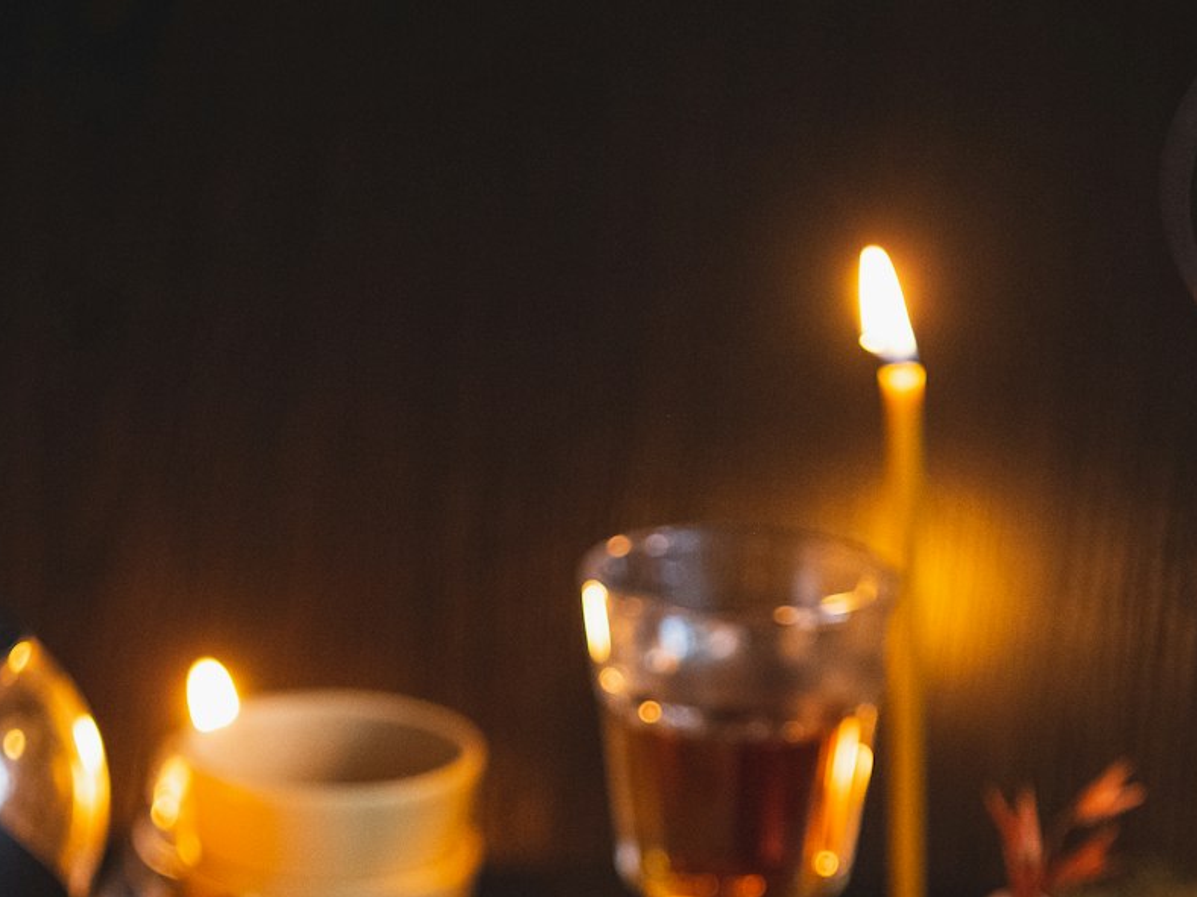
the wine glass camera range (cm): 109.8
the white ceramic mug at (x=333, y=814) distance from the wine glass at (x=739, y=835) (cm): 14.1
